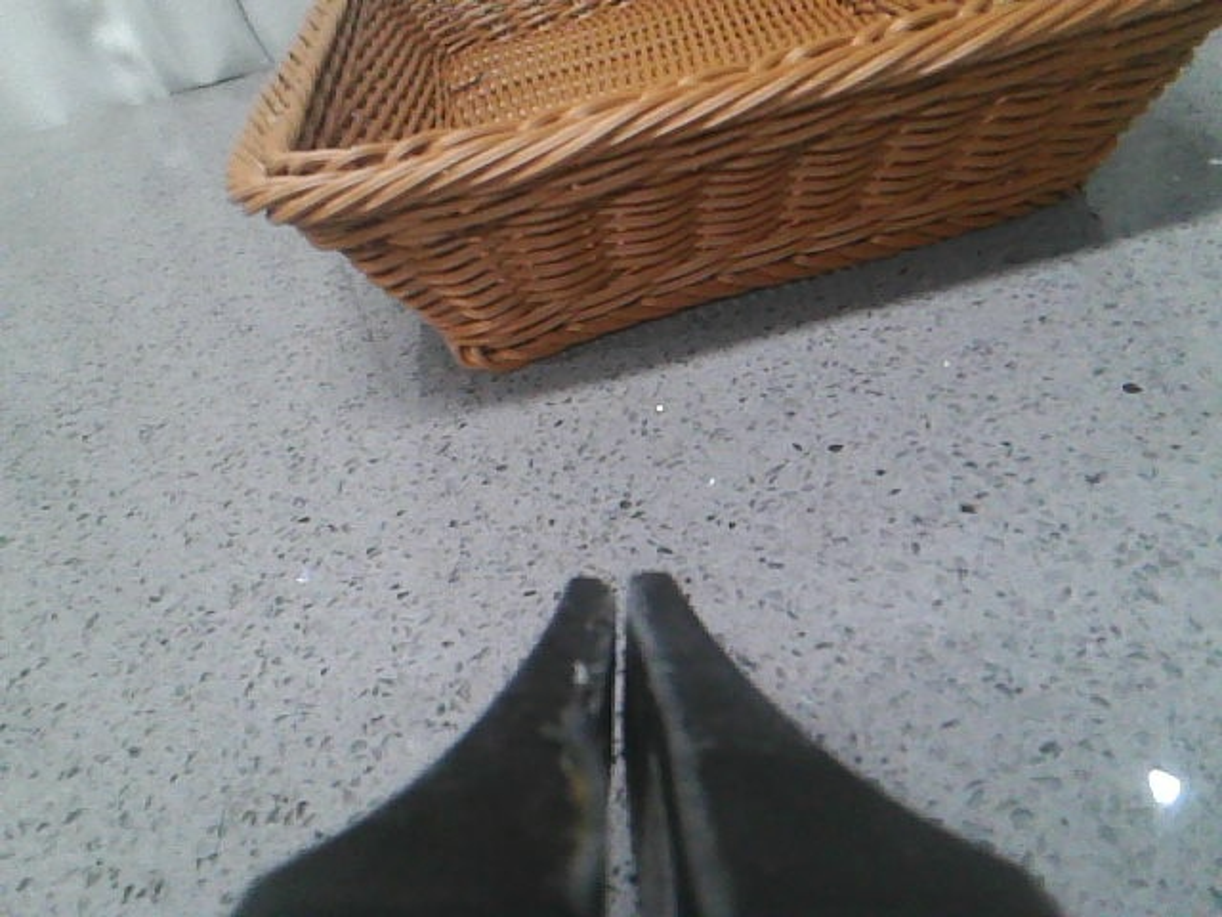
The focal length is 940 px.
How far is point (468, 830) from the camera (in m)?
0.060
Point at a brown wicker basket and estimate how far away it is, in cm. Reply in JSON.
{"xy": [707, 155], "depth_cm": 19.2}
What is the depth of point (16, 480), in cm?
25.2
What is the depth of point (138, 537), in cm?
22.0
